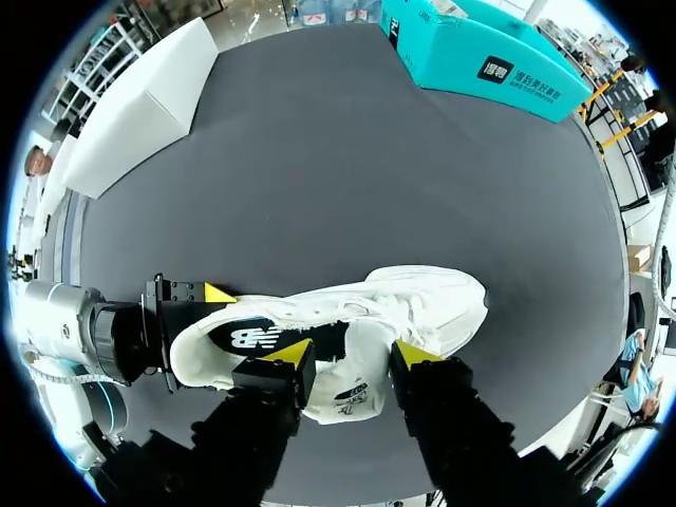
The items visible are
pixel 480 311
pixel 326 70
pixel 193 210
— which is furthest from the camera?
pixel 326 70

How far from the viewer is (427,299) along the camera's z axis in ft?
0.544

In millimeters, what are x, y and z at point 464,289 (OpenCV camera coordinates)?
(98, 26, 180)

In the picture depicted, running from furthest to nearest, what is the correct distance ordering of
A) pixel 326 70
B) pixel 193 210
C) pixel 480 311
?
pixel 326 70
pixel 193 210
pixel 480 311

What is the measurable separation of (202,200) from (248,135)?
111 mm

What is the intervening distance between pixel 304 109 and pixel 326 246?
0.674 feet

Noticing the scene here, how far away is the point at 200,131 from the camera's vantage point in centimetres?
25.4

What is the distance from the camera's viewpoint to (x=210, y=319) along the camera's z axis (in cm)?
15.0

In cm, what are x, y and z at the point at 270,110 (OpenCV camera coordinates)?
(-12.3, -22.2, 25.8)

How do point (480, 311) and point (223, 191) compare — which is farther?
point (223, 191)

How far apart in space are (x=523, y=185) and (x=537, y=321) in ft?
0.686

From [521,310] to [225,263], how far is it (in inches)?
15.42

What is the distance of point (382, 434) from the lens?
8.61 inches

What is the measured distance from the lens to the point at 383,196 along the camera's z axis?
0.248 metres

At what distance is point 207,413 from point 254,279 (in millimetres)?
228

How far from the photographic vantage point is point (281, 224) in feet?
0.793

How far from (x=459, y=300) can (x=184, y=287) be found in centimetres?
27.1

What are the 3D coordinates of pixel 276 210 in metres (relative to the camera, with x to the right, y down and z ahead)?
(-0.090, -0.058, 0.243)

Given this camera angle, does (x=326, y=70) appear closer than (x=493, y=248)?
No

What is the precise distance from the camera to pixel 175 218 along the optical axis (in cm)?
24.0

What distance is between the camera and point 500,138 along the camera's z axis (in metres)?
0.264

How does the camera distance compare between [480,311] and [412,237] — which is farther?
[412,237]

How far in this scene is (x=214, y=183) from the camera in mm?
245
